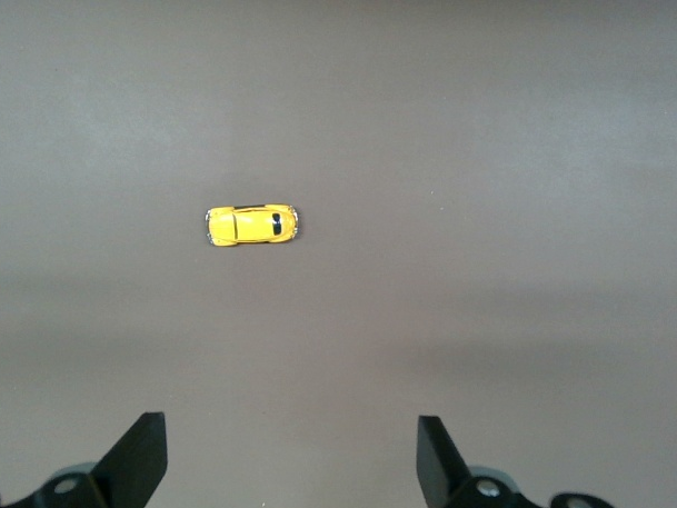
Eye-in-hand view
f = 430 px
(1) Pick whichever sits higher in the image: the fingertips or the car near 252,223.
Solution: In the image, the car near 252,223 appears higher than the fingertips.
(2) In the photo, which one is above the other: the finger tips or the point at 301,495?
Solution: In the photo, the finger tips are above the point at 301,495.
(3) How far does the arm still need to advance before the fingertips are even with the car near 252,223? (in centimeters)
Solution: Close to 35.6 cm.
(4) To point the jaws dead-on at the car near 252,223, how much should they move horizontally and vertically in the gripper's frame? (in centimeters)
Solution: You'd move 7.0 cm to the left and 7.2 cm up.
